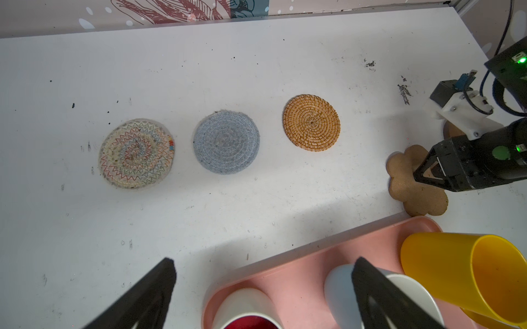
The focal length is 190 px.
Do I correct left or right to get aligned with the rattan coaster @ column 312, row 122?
Right, judging by the image.
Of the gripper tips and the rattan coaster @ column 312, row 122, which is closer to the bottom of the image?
The gripper tips are closer to the bottom edge than the rattan coaster @ column 312, row 122.
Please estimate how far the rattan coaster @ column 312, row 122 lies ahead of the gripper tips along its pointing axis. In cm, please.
I'd say 26.6 cm.
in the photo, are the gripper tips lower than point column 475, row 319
No.
